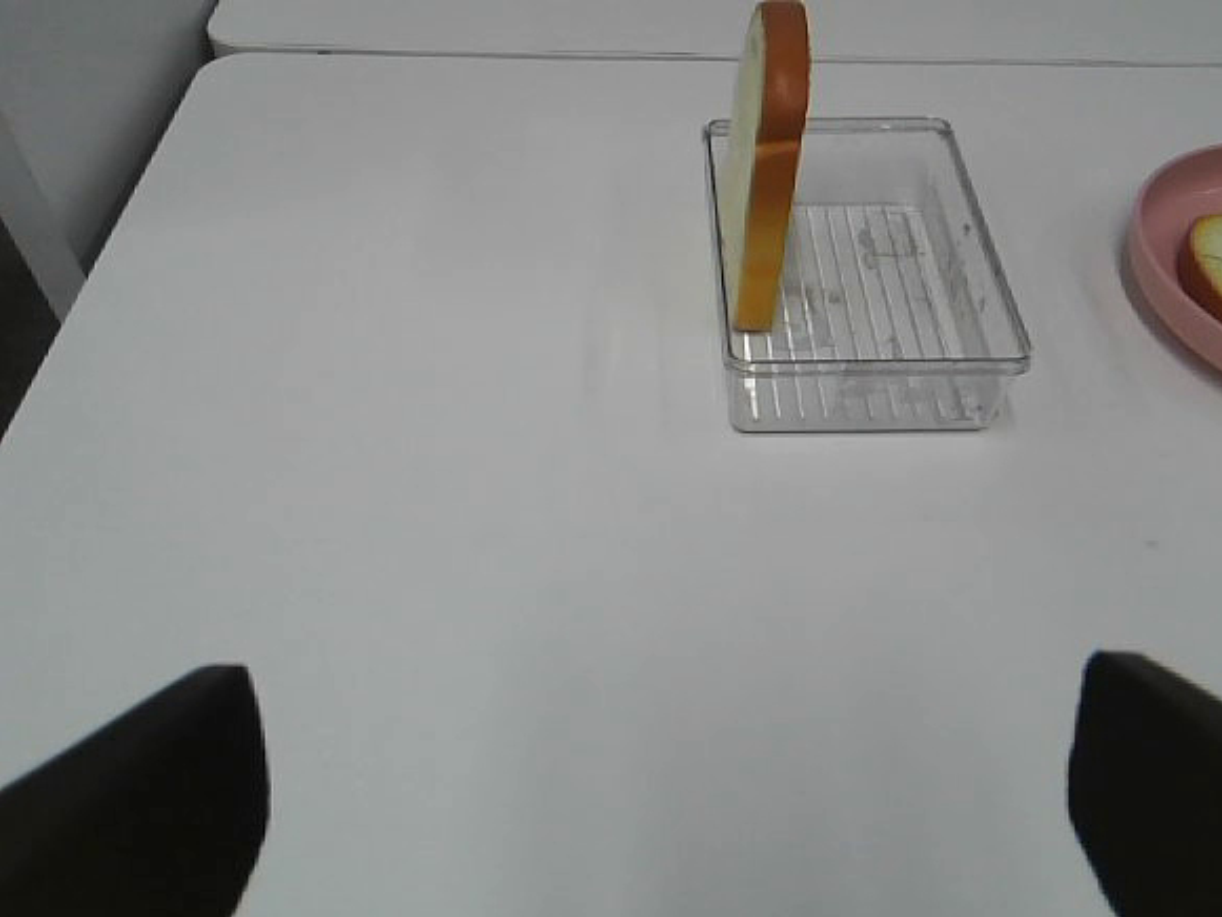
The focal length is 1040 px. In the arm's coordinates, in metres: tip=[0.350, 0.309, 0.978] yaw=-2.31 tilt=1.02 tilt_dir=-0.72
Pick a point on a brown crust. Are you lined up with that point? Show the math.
Brown crust: pixel (785, 95)
Where the gripper would land, going straight down: below the picture
Gap right in the picture ≈ 0.048 m
Gap up in the picture ≈ 0.341 m
Picture right, in the arm's axes = (cos(yaw), sin(yaw)) = (cos(-2.31), sin(-2.31)) = (-0.674, -0.739)
Picture up, in the arm's axes = (-sin(yaw), cos(yaw)) = (0.739, -0.674)
Move = gap right · picture right + gap up · picture up = 0.048 · (-0.674, -0.739) + 0.341 · (0.739, -0.674) = (0.220, -0.265) m
New position = tip + move = (0.350, 0.309) + (0.220, -0.265) = (0.570, 0.044) m
Length of the move = √(0.220² + (-0.265)²) = 0.344 m
Lined up (within 0.02 m)? 0.344 ≥ 0.02, so no
